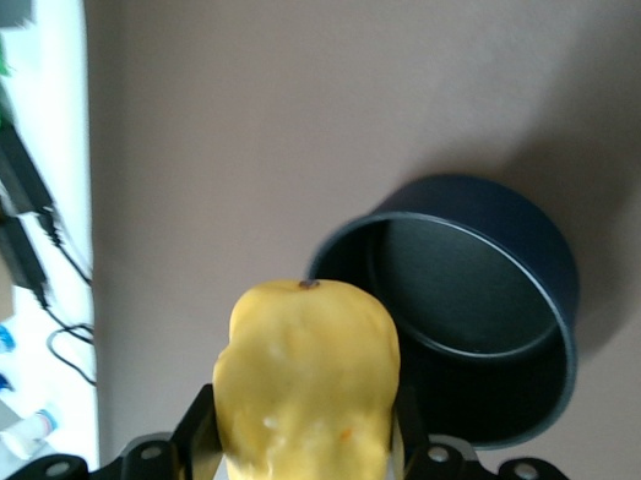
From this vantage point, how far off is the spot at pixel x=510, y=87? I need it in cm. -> 27.9cm
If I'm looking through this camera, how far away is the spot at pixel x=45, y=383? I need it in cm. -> 97.4cm
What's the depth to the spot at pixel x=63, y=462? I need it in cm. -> 11.2cm
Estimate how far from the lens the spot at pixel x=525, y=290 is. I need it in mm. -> 327mm
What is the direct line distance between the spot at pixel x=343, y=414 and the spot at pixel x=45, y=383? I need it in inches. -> 40.9in
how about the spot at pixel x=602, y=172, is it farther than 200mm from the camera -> Yep
